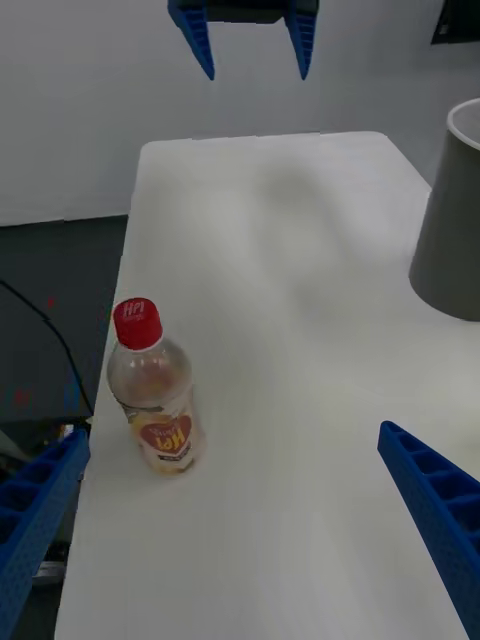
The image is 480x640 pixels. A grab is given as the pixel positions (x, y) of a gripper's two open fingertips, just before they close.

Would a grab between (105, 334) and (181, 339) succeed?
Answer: Yes

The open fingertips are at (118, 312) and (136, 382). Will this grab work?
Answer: Yes

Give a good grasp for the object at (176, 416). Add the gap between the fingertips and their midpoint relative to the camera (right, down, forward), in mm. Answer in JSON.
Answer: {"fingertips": [[97, 330], [190, 347]], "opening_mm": 73, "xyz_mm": [-68, 12, 288]}

